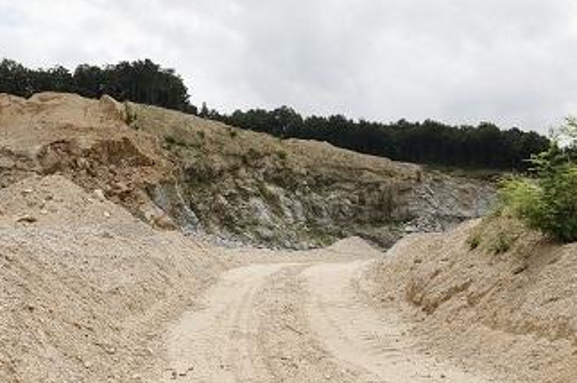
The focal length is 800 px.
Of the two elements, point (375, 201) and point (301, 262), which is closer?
point (301, 262)

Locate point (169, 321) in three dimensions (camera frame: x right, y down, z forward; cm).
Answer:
(-182, 197, 1217)

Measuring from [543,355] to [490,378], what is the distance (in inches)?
23.4

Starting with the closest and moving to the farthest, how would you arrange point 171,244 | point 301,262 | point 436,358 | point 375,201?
point 436,358 → point 171,244 → point 301,262 → point 375,201

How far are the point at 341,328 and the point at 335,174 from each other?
1843 inches

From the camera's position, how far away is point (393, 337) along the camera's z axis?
1141 cm

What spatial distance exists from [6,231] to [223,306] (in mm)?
4012

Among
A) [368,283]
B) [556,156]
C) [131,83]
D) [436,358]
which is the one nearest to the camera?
[436,358]

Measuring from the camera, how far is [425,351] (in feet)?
33.5

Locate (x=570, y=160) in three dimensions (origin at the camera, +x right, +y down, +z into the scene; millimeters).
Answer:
(4149, -465, 12070)

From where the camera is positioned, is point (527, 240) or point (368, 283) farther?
point (368, 283)

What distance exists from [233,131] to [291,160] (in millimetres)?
4882

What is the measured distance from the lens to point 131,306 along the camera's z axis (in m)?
12.2

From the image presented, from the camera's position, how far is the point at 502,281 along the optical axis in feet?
37.0

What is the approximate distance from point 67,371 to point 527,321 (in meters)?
5.15

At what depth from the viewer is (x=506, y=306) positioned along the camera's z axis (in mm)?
10347

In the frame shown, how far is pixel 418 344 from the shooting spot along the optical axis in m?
10.7

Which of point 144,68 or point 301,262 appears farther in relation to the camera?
point 144,68

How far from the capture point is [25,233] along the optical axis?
13478mm

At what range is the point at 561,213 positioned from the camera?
11116 millimetres

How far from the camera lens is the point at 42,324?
8.54 m

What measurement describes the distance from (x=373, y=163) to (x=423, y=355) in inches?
2050

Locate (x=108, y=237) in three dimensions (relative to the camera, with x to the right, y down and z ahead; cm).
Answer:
(-412, 105, 1821)
